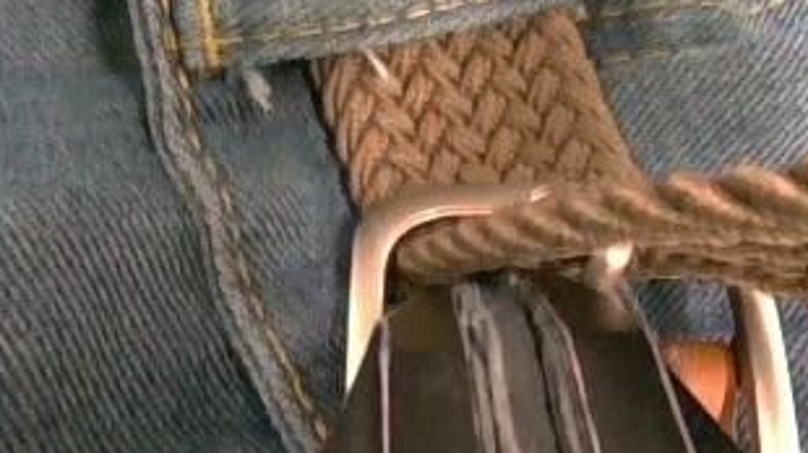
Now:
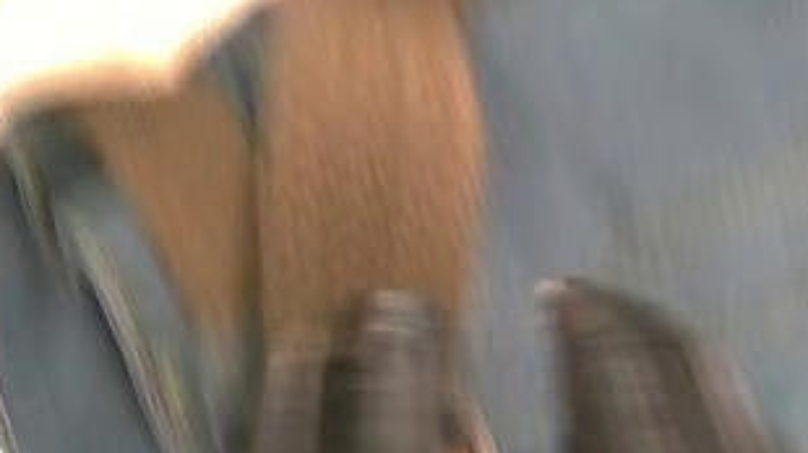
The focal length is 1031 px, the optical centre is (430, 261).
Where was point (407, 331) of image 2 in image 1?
moved
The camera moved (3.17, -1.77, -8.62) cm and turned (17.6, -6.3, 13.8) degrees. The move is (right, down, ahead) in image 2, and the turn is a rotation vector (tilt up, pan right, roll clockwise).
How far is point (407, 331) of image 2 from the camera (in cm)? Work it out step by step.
Same point in image 1: it moved, so can't triangulate
Depth by eye ≈ 8.0 cm
